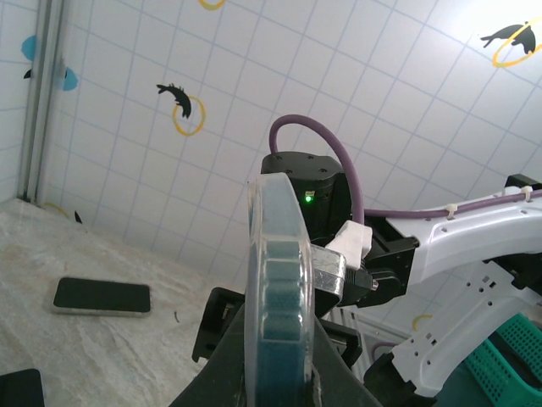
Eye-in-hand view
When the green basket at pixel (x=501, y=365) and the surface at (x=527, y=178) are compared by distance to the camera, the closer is the surface at (x=527, y=178).
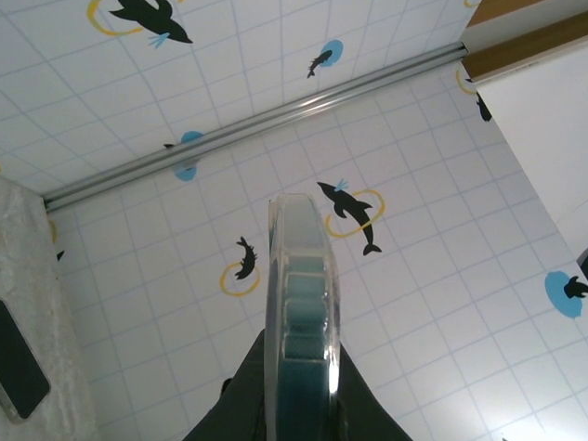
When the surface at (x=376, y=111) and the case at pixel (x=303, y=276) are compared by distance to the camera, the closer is the case at pixel (x=303, y=276).
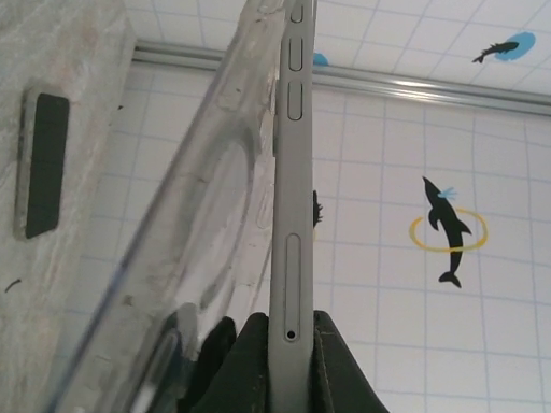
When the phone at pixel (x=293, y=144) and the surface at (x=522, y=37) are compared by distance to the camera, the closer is the phone at pixel (x=293, y=144).
